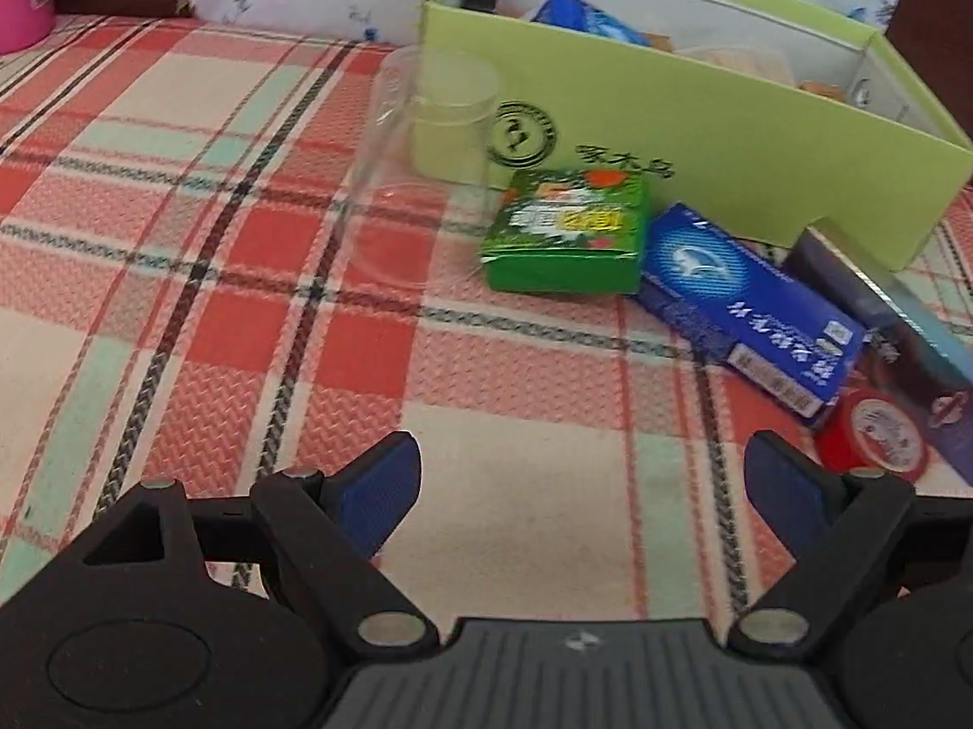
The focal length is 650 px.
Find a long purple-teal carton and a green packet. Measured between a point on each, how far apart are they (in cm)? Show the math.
Long purple-teal carton: at (912, 354), depth ≈ 25.9 cm
Green packet: at (564, 232), depth ≈ 24.9 cm
Gap in the image plane ≈ 16.1 cm
Depth gap = 25.9 − 24.9 = 1.0 cm
Distance = √(gap in the image plane² + depth gap²) = √(16.1² + 1.0²) = 16.1 cm
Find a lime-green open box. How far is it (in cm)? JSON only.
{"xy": [702, 111], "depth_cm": 26.9}
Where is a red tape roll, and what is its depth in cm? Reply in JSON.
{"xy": [872, 435], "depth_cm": 23.3}
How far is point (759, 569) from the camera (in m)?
0.198
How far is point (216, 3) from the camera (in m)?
0.365
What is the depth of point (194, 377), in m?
0.194
